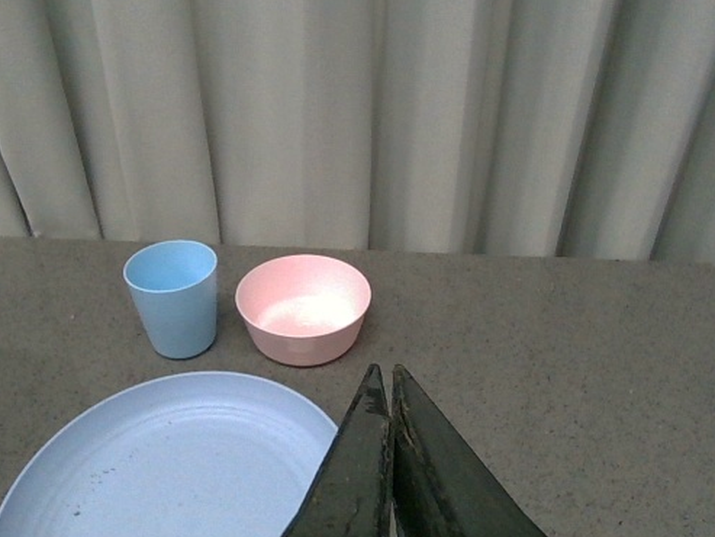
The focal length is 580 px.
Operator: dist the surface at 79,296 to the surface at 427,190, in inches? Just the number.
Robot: 15.0
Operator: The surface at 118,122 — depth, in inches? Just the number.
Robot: 22.2
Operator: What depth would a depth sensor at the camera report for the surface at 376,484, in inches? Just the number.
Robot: 2.9
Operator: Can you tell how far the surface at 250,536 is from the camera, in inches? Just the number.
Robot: 14.3
